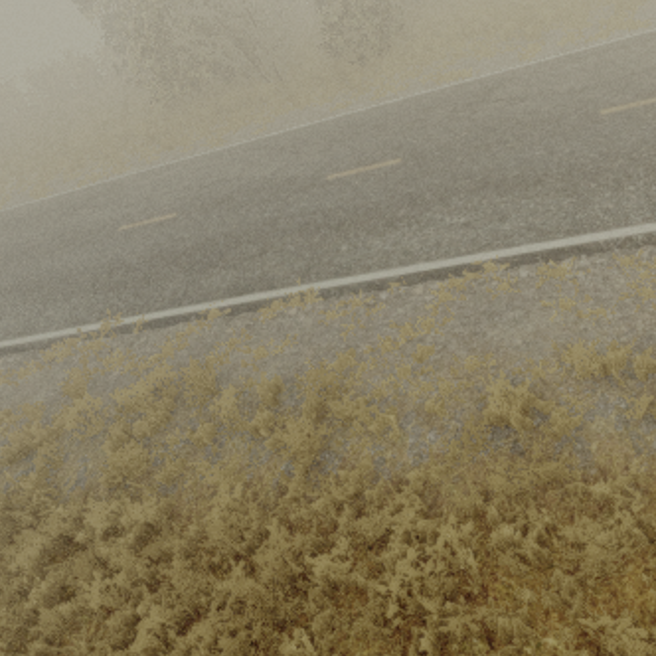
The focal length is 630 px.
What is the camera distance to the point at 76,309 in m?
14.2

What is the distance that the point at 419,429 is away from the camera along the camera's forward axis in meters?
8.30

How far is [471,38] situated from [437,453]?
14.3 meters

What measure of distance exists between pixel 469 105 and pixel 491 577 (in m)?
10.5

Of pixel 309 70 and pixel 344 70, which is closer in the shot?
pixel 344 70

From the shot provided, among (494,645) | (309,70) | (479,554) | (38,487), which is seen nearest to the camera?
(494,645)

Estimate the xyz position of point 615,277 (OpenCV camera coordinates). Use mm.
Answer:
(4110, -746, 8662)

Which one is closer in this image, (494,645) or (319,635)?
(494,645)

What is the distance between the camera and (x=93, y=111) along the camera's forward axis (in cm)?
2653

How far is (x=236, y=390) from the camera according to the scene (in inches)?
405

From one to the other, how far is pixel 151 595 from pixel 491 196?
7.85 m

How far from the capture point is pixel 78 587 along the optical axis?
30.0 ft

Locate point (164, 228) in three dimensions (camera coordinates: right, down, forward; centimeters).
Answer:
(-382, -248, 1526)

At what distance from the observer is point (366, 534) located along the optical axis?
24.7ft

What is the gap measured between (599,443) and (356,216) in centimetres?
665

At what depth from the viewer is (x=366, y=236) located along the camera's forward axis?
11.6 m

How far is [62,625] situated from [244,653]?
8.99 ft

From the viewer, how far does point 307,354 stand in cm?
1025

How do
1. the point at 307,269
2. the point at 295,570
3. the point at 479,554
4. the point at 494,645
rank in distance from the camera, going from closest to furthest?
the point at 494,645, the point at 479,554, the point at 295,570, the point at 307,269

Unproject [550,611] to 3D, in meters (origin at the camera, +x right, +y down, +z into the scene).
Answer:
(2.18, 2.68, 6.36)

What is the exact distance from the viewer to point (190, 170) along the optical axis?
17575mm

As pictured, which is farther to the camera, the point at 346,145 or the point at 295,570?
the point at 346,145

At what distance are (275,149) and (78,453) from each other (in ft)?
29.6
